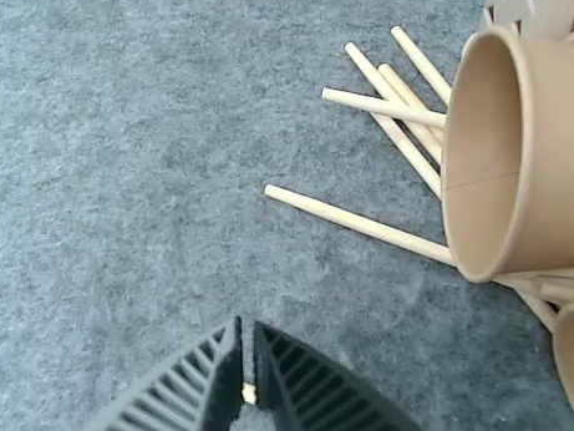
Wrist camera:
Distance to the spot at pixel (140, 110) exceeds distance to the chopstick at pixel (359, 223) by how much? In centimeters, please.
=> Measured from the camera, the spot at pixel (140, 110) sits behind the chopstick at pixel (359, 223) by 4.0 cm.
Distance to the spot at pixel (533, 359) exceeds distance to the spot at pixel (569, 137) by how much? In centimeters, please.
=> Measured from the camera, the spot at pixel (533, 359) sits behind the spot at pixel (569, 137) by 4.6 cm.
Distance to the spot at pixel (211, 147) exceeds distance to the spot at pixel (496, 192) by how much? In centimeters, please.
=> Measured from the camera, the spot at pixel (211, 147) sits behind the spot at pixel (496, 192) by 3.8 cm.
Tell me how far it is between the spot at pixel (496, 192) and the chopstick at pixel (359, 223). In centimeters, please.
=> Measured point to point, the spot at pixel (496, 192) and the chopstick at pixel (359, 223) are 4.9 cm apart.
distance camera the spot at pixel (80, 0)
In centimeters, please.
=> Along the camera's viewing axis, the spot at pixel (80, 0) is 29.0 cm out.
